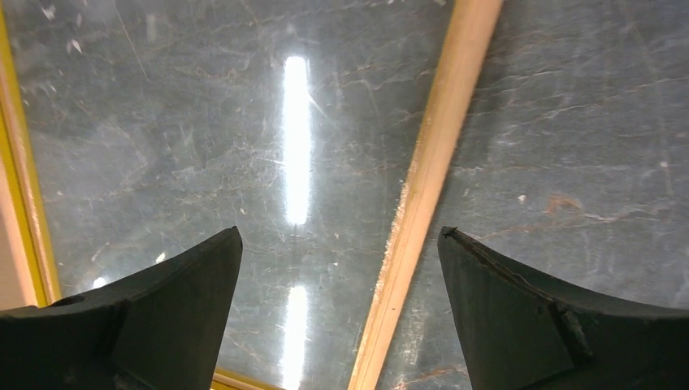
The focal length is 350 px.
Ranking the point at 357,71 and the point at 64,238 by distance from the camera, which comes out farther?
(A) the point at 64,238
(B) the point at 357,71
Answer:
(A) the point at 64,238
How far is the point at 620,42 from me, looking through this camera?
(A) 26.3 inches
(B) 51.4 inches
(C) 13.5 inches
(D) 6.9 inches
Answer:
(D) 6.9 inches
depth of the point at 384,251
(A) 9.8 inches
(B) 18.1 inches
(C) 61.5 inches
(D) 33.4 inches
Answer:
(A) 9.8 inches
